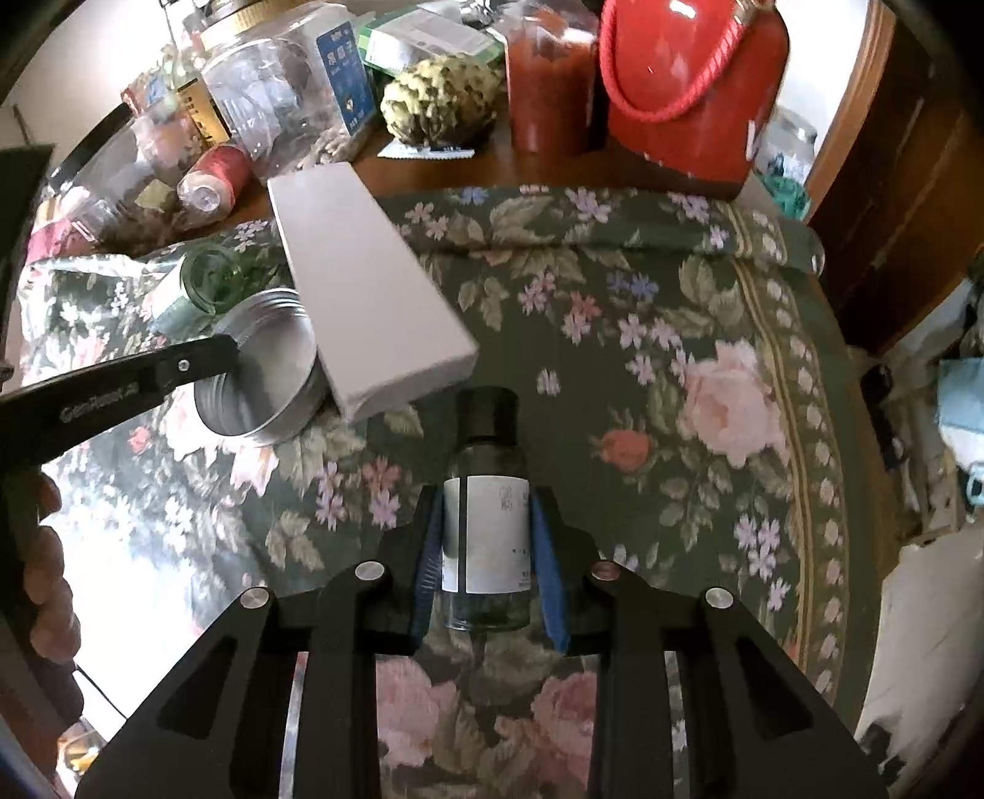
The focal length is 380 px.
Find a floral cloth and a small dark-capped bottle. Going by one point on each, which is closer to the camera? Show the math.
Floral cloth: pixel (664, 337), depth ≈ 14.2 cm
Small dark-capped bottle: pixel (490, 575), depth ≈ 9.9 cm
Compare the depths: 9.9 < 14.2
Closer: small dark-capped bottle
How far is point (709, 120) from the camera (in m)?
0.131
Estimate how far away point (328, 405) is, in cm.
14.6
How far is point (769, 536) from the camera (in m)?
0.108
